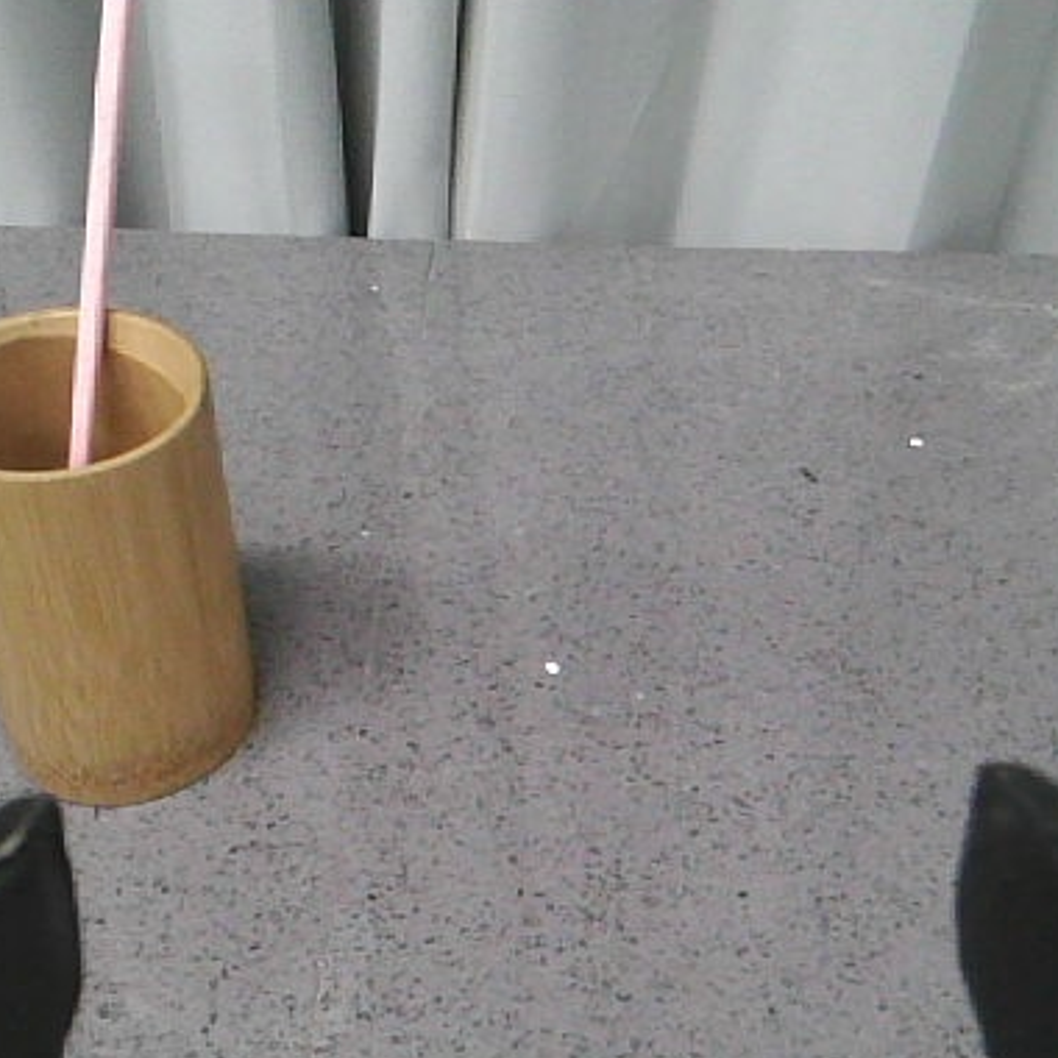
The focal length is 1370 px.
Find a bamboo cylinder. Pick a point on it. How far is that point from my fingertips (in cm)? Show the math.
Where the fingertips would meet: pixel (544, 884), depth ≈ 11.7 cm
Bamboo cylinder: pixel (93, 574), depth ≈ 35.5 cm
Ahead = object depth − fingertip depth = 35.5 − 11.7 = 23.8 cm
Right of the fingertips ≈ -11.0 cm
Down from the fingertips ≈ -1.5 cm
Distance = √(ahead² + right² + down²) = √(23.8² + (-11.0)² + (-1.5)²) = 26.3 cm
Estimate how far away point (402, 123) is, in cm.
66.7
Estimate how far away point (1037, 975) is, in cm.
10.0
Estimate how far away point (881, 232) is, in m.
0.704
